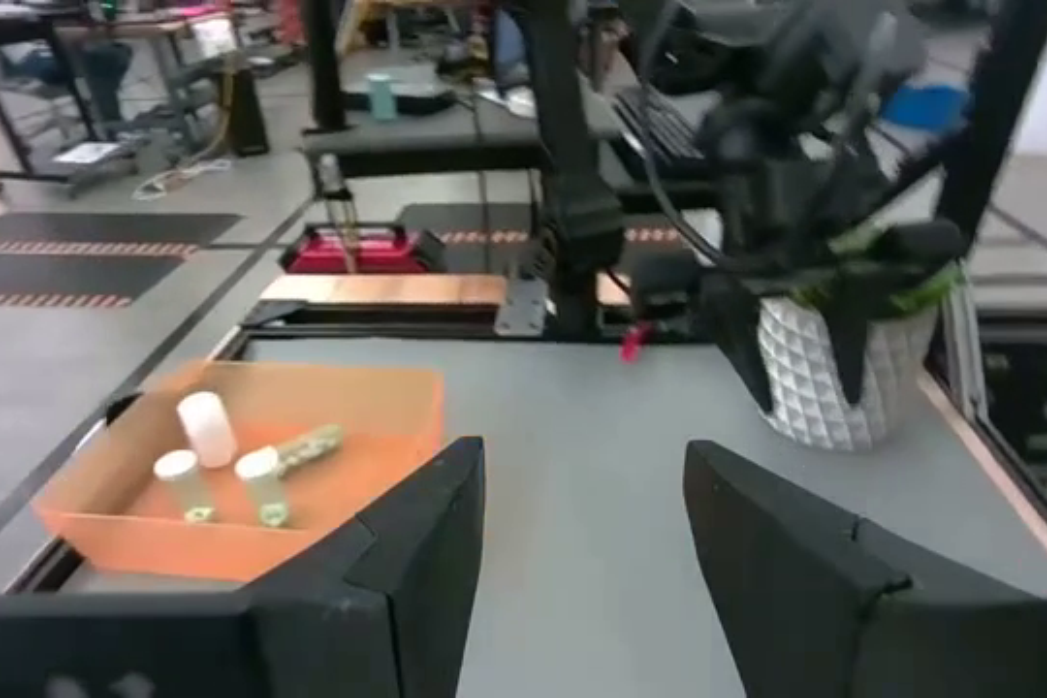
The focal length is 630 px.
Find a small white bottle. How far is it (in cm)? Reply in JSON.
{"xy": [200, 410], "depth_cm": 51.9}
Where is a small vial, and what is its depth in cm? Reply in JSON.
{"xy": [179, 472], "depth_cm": 45.6}
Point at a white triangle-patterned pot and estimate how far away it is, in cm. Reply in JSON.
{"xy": [817, 417], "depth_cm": 52.2}
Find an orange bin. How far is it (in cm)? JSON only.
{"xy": [119, 493], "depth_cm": 49.1}
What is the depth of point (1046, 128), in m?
3.365
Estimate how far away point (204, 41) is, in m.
4.030
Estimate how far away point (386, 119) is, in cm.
96.7
